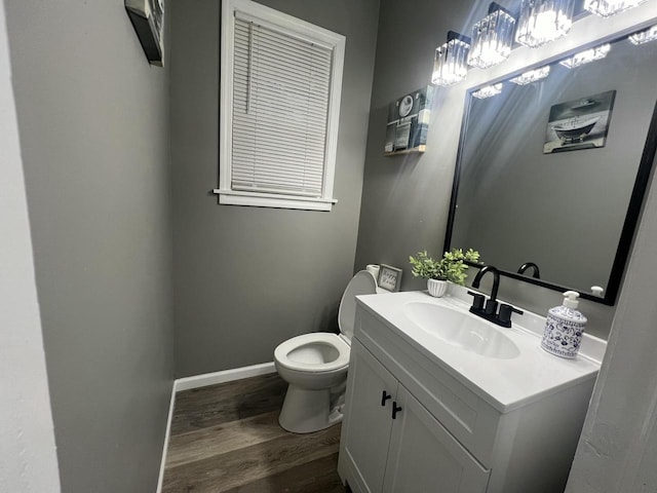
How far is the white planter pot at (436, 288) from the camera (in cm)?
134.0
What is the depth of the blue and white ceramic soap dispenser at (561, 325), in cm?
87.2
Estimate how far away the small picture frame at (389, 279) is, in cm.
176.6
